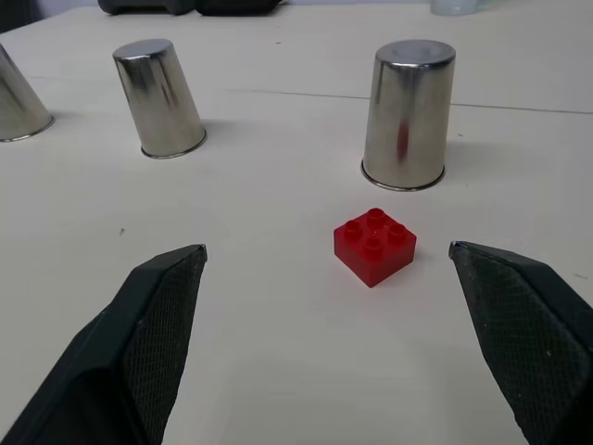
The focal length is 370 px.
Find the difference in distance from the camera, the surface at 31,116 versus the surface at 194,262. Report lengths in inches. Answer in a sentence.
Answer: Depth difference is 10.4 inches.
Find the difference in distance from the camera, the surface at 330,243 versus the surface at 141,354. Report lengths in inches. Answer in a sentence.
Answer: Depth difference is 6.0 inches.
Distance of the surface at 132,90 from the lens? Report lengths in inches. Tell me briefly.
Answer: Depth: 10.6 inches.
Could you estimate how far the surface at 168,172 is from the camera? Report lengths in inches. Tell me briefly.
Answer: About 11.3 inches.
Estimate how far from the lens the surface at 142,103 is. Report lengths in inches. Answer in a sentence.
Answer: I'd say 10.8 inches.
